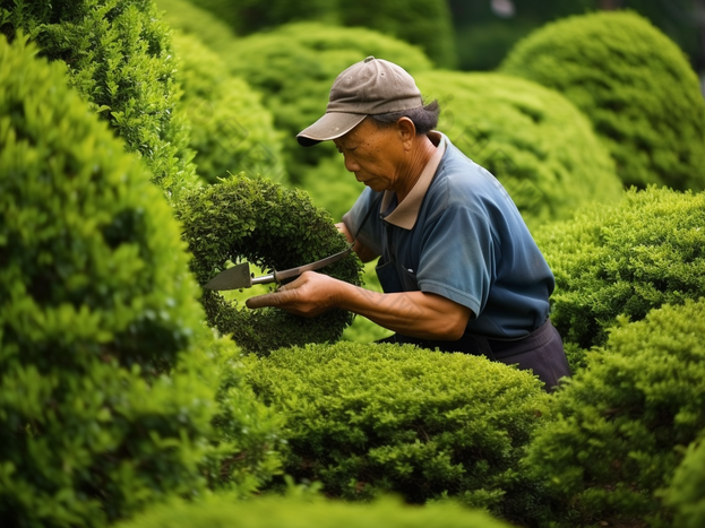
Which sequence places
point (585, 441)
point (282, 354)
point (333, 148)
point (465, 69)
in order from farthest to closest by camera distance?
point (465, 69), point (333, 148), point (282, 354), point (585, 441)

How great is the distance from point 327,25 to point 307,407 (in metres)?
8.34

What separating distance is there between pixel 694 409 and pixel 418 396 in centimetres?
94

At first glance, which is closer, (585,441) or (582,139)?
(585,441)

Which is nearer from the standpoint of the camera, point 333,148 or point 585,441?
point 585,441

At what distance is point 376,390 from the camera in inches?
122

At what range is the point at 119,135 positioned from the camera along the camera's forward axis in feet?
12.8

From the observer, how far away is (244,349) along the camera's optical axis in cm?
372

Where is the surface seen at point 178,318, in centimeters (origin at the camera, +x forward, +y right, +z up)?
(239, -50, -16)

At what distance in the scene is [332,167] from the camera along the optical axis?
721 centimetres

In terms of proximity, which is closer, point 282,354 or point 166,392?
point 166,392

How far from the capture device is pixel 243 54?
840cm

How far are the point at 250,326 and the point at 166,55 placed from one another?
1481 mm

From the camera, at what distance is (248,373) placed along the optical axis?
10.8 feet

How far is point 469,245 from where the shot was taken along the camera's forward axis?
3.42 m

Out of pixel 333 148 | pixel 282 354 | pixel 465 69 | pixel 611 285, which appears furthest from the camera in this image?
pixel 465 69

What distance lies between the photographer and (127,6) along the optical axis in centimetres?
395

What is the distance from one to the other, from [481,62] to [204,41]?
960 centimetres

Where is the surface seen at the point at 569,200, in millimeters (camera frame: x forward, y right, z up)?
(7142, 1866, 544)

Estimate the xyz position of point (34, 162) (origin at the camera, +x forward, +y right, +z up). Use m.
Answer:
(2.26, -0.86, 0.27)

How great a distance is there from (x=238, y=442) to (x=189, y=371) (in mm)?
432

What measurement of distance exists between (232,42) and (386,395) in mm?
8186

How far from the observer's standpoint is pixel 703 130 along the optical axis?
939 centimetres
